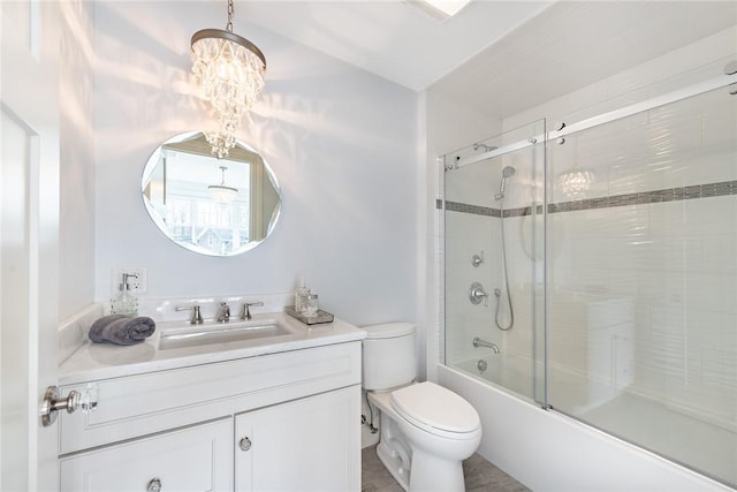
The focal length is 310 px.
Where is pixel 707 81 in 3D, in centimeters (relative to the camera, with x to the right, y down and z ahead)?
(146, -71, 132)

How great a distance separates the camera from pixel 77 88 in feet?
3.58

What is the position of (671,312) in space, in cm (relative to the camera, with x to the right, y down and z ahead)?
(168, 37, 169)

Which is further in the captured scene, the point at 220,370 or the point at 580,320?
the point at 580,320

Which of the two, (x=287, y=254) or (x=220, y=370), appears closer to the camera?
(x=220, y=370)

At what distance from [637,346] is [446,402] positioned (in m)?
1.27

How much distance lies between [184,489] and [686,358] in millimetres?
2375

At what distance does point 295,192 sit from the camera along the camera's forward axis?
168 cm

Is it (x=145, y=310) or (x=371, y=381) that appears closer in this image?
(x=145, y=310)

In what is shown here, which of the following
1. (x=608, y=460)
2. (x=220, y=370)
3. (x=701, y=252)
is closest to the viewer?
(x=220, y=370)

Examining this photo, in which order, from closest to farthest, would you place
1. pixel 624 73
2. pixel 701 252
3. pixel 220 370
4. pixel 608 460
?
pixel 220 370
pixel 608 460
pixel 701 252
pixel 624 73

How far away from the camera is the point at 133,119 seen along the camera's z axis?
1.32 m

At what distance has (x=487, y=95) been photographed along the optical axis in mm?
2223

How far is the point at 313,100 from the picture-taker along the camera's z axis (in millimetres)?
1750

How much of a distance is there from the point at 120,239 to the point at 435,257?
174 cm

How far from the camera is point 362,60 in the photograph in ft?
6.07

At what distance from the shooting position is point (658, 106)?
1.49m

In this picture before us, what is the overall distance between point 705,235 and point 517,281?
93 centimetres

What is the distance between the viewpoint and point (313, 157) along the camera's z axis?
1.74 m

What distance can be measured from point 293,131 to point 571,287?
6.52 ft

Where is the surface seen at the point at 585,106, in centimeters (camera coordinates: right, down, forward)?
(147, -94, 207)

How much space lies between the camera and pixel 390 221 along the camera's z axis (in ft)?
6.64

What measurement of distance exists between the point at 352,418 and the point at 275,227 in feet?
3.23
